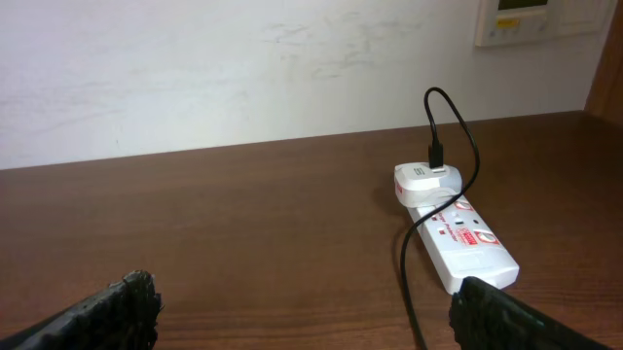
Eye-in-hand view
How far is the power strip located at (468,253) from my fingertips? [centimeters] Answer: 24.5 centimeters
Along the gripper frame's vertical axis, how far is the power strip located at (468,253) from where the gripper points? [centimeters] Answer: down by 11.4 centimeters
